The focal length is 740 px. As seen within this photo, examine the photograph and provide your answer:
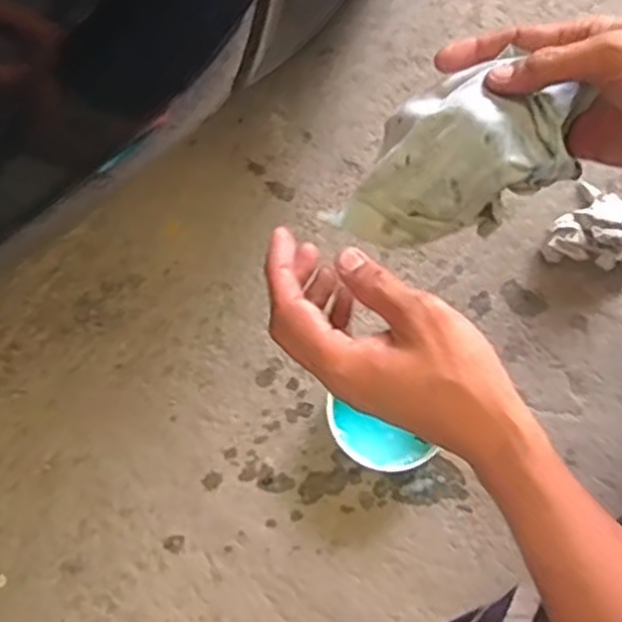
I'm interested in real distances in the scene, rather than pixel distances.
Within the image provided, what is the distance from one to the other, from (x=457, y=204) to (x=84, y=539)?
51.6 cm

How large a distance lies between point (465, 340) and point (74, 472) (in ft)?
1.651

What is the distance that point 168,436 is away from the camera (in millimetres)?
744

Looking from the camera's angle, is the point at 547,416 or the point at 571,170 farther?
the point at 547,416

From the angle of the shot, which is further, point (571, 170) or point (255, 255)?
point (255, 255)

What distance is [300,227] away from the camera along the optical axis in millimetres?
794

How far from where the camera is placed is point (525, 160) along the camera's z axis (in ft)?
1.345

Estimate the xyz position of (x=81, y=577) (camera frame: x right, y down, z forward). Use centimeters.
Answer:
(-22.3, 25.9, 72.5)

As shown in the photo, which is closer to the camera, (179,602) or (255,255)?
(179,602)

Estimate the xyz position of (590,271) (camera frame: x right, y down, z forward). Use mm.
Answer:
(291, -41, 765)

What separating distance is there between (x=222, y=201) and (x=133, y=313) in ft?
0.498

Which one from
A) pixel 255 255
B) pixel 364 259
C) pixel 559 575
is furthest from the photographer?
pixel 255 255

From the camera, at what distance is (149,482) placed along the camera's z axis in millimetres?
736

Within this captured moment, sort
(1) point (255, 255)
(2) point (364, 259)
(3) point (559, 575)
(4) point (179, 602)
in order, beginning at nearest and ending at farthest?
(3) point (559, 575)
(2) point (364, 259)
(4) point (179, 602)
(1) point (255, 255)

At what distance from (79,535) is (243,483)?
16.8 cm

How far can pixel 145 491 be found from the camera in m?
0.735

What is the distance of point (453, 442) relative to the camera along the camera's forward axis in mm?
372

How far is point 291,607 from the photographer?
0.709 m

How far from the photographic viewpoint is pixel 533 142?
41.2cm

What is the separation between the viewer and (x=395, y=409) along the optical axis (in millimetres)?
373

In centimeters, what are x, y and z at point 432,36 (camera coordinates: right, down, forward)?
(13.8, -31.1, 83.1)

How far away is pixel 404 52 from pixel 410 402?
574 millimetres

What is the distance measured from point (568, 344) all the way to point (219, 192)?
399 millimetres
